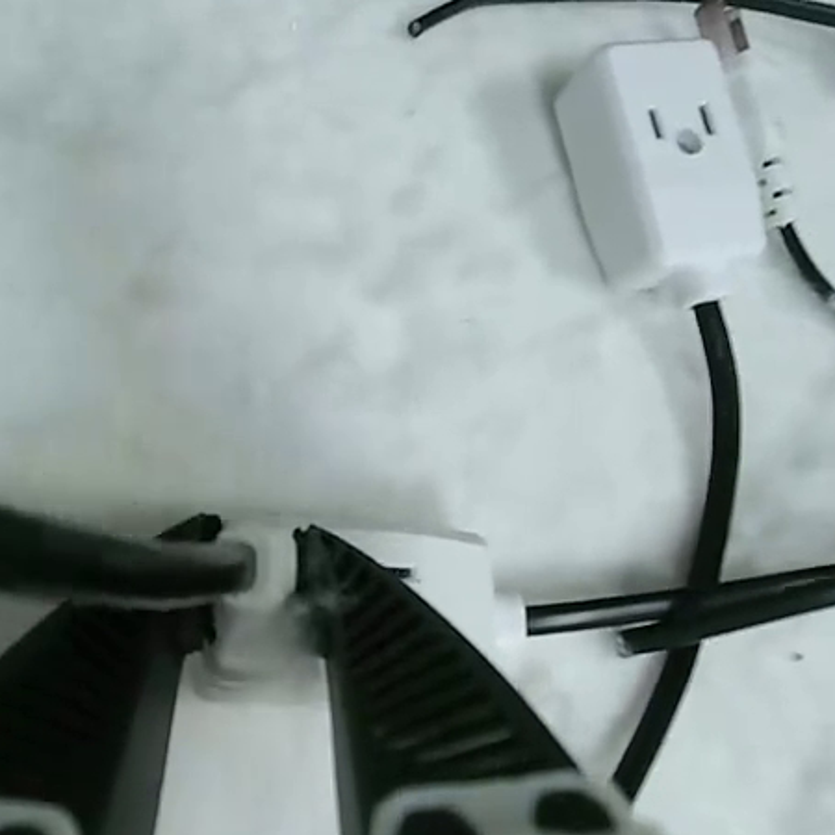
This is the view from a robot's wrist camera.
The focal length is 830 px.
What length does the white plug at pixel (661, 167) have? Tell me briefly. Roughly 5.5 cm.
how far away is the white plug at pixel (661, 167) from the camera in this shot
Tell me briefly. I'd say 17.0 cm.
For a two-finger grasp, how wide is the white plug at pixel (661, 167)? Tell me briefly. Just about 3.5 cm.
